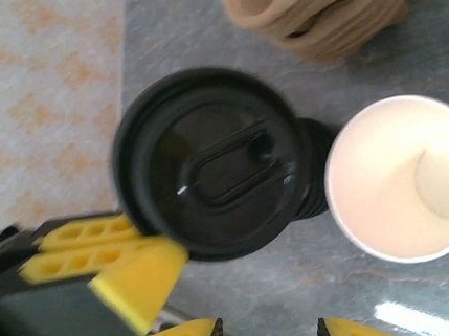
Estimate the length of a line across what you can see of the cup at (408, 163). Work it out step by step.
Physical size ~ 8.6 cm
Edges: (408, 96), (408, 262)
Apparent size = 262 - 96 = 166 px
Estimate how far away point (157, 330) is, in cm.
51.8
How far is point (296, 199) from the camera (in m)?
0.188
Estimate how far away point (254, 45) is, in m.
0.426
